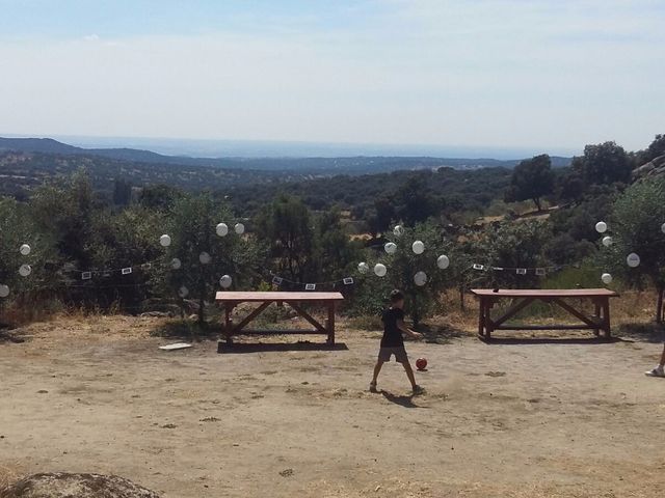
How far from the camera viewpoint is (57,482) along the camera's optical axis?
452 cm

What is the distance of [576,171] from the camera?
53219 millimetres

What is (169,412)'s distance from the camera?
8.55 metres

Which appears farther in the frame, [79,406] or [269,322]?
[269,322]

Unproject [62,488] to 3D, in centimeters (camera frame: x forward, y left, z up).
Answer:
(446, 164, -146)

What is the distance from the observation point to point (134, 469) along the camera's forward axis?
6520mm

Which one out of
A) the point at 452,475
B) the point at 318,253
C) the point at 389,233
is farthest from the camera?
the point at 318,253

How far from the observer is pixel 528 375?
1093 centimetres

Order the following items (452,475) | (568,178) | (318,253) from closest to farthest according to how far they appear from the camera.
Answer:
(452,475) → (318,253) → (568,178)

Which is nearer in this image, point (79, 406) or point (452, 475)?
point (452, 475)

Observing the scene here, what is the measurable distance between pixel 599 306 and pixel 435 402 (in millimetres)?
6459

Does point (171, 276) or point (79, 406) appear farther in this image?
point (171, 276)

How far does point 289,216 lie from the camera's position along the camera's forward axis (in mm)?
29953

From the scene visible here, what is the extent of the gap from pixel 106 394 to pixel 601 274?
38.3 feet

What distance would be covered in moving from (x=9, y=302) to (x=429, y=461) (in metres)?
10.7

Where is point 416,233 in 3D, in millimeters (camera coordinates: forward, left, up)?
(15000, -1709, 308)

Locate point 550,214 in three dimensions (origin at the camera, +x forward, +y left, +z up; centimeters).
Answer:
(4328, -1284, 205)

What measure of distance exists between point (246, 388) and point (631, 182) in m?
42.7

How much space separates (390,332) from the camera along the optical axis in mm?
9641

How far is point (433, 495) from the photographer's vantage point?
19.9 ft

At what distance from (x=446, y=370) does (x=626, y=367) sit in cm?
288

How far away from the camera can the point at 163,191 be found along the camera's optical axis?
115ft

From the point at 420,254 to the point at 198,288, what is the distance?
4490 millimetres
